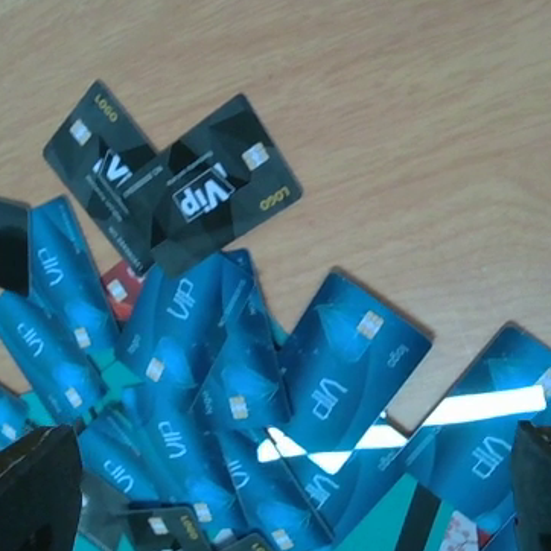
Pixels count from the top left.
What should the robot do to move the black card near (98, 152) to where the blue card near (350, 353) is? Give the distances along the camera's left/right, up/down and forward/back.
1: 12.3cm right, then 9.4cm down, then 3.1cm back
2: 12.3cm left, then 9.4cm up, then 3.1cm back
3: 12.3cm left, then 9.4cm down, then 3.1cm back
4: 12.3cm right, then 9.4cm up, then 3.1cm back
1

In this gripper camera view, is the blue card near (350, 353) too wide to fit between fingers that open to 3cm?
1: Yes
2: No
1

